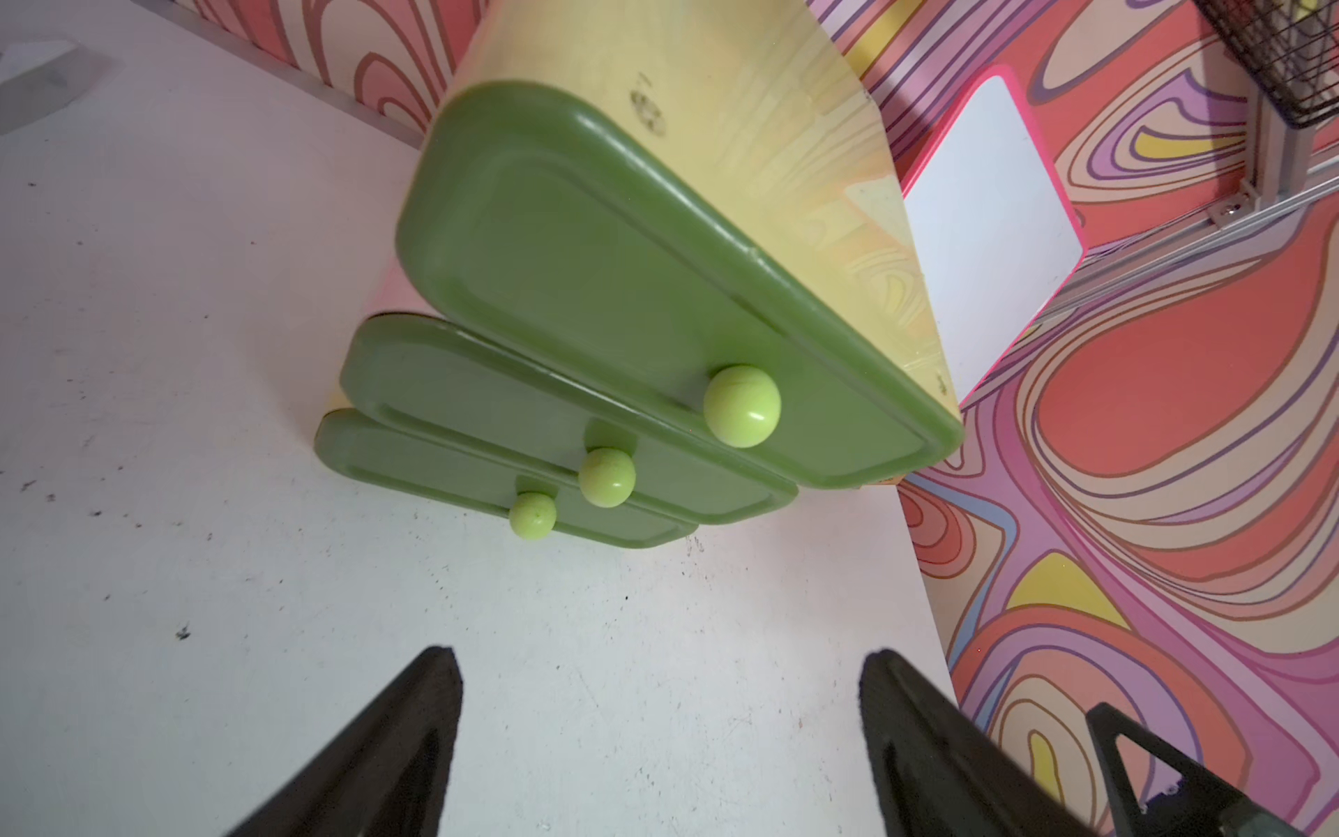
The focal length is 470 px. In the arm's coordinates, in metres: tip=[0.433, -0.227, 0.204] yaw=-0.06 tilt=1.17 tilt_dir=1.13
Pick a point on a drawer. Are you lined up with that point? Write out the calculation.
Drawer: pixel (457, 475)
Where the gripper would land if it went straight down: (404, 701)
Error right in the picture ~ -0.013 m, ignoring height (the point only appears right of the landing spot because of the viewpoint)
Error up in the picture ~ 0.086 m
Picture right, in the arm's axes = (cos(yaw), sin(yaw)) = (cos(-0.06), sin(-0.06)) = (0.998, -0.060)
Picture up, in the arm's axes = (-sin(yaw), cos(yaw)) = (0.060, 0.998)
Move = error right * picture right + error up * picture up = -0.013 * (0.998, -0.060) + 0.086 * (0.060, 0.998) = (-0.008, 0.087) m
New position = tip + move = (0.433, -0.227) + (-0.008, 0.087) = (0.425, -0.140) m
Distance to move = sqrt((-0.008)**2 + 0.087**2) = 0.087 m
Lined up (within 0.02 m)? 0.087 >= 0.02, so no
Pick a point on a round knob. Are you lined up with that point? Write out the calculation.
Round knob: pixel (741, 405)
Where the gripper would land if it went straight down: (404, 701)
Error right in the picture ~ 0.024 m
Error up in the picture ~ 0.069 m
Picture right, in the arm's axes = (cos(yaw), sin(yaw)) = (cos(-0.06), sin(-0.06)) = (0.998, -0.060)
Picture up, in the arm's axes = (-sin(yaw), cos(yaw)) = (0.060, 0.998)
Move = error right * picture right + error up * picture up = 0.024 * (0.998, -0.060) + 0.069 * (0.060, 0.998) = (0.028, 0.067) m
New position = tip + move = (0.433, -0.227) + (0.028, 0.067) = (0.461, -0.160) m
Distance to move = sqrt(0.028**2 + 0.067**2) = 0.073 m
Lined up (within 0.02 m)? 0.073 >= 0.02, so no
